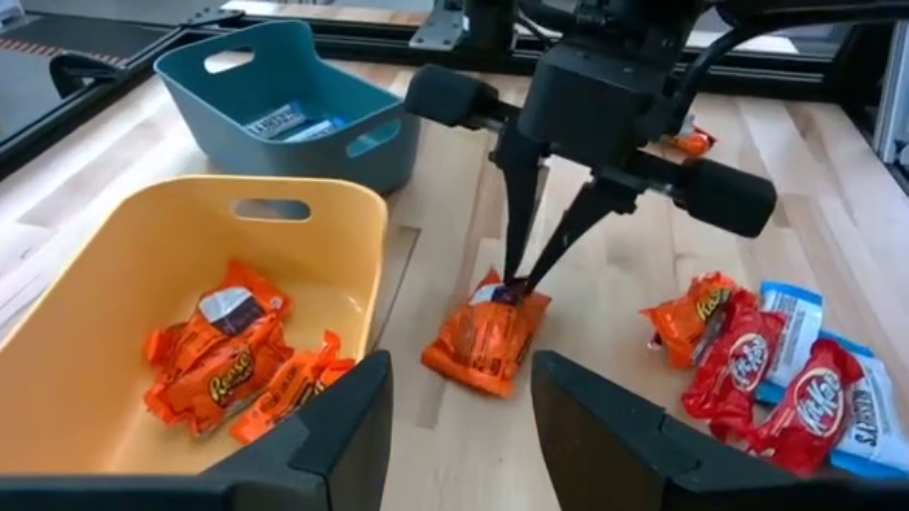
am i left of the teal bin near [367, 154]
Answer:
no
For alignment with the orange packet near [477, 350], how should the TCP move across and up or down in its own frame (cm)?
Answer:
Move 2.2 cm right and 7.3 cm down.
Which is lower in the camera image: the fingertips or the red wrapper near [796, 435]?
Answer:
In the camera image, the red wrapper near [796, 435] appears lower than the fingertips.
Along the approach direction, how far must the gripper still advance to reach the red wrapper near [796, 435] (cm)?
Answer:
Roughly 9.5 cm ahead of the tips.
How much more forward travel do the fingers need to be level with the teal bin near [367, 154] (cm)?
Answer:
25.9 cm more.
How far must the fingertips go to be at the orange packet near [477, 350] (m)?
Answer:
The orange packet near [477, 350] is 0.167 m away.
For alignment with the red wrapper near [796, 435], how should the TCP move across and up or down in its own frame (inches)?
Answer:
Shift 6.4 in right and 3.5 in down.
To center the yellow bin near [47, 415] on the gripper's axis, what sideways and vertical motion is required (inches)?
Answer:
Shift 6.6 in left and 2.8 in down.
